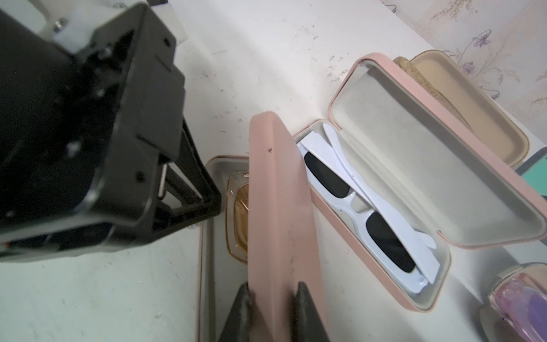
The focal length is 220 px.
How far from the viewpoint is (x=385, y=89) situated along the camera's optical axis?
17.9 cm

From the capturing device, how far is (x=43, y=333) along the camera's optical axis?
102 mm

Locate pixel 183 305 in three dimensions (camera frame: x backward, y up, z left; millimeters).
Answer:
(-121, -71, 51)

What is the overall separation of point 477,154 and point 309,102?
14.2 cm

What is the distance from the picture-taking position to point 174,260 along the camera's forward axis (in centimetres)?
12.9

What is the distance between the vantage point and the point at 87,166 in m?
0.06

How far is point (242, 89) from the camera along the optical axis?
8.47 inches

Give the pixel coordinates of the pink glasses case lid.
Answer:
[277,198]

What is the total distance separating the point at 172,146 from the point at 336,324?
0.15 m

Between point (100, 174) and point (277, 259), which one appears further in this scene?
point (277, 259)

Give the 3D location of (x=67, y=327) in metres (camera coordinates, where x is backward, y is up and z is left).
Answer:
(-0.106, -0.073, 0.104)

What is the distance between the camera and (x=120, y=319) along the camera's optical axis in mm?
112

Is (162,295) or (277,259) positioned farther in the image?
(162,295)

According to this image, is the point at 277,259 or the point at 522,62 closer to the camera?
the point at 277,259

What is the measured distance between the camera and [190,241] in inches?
5.31

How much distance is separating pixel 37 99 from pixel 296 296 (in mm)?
105

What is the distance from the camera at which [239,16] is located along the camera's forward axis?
0.27 metres

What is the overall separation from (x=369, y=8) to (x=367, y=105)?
0.935 ft
